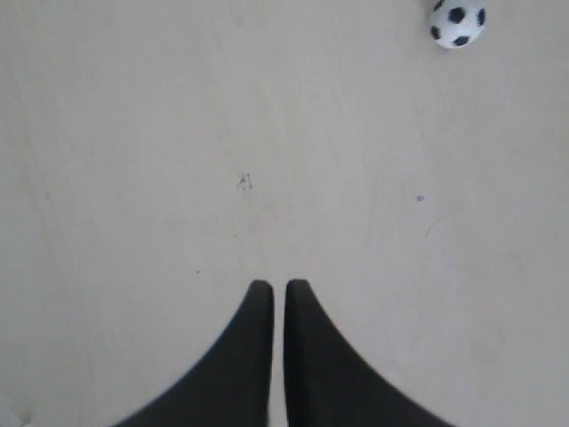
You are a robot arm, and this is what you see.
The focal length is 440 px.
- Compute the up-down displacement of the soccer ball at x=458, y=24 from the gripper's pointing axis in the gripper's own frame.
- 76 millimetres up.
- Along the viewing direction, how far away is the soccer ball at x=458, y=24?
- 314 millimetres.
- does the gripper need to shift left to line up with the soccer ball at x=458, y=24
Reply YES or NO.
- NO.
